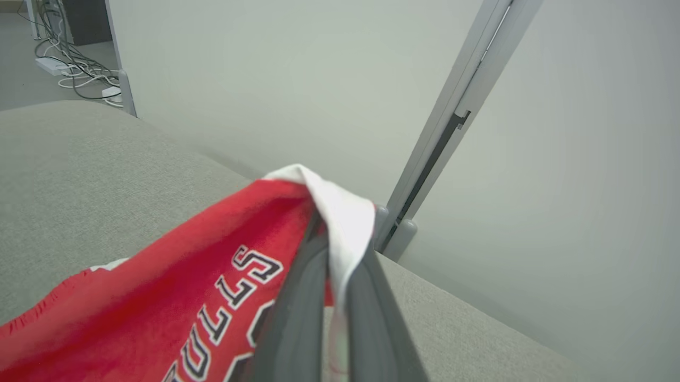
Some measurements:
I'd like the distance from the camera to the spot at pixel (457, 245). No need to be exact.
Approximately 56 cm.
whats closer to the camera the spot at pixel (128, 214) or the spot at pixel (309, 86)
The spot at pixel (128, 214) is closest.
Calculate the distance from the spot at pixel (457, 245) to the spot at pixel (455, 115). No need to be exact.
roughly 28 cm
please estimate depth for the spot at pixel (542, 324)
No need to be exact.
It's about 54 cm away.
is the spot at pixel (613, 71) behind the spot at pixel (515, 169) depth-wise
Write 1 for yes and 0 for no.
0
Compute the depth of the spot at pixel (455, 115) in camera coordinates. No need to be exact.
It's roughly 45 cm from the lens.
